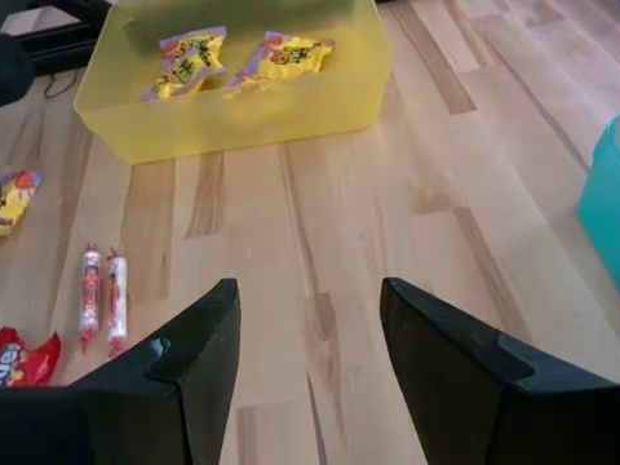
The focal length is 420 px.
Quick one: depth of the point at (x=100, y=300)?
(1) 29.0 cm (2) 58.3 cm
(1) 29.0 cm
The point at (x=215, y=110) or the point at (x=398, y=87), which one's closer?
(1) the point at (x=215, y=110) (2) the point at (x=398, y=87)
(1) the point at (x=215, y=110)
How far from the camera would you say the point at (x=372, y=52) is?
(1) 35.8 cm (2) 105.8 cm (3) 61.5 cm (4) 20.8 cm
(1) 35.8 cm
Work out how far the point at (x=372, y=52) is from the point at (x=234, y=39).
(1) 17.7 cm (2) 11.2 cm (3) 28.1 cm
(1) 17.7 cm
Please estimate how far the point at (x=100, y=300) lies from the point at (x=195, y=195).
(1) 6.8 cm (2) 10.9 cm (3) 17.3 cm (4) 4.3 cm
(2) 10.9 cm
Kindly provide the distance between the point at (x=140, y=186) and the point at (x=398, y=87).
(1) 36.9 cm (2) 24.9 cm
(2) 24.9 cm
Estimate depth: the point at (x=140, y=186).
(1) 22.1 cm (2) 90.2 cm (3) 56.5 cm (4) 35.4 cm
(4) 35.4 cm
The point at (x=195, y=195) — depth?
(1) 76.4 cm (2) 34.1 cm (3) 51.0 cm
(2) 34.1 cm
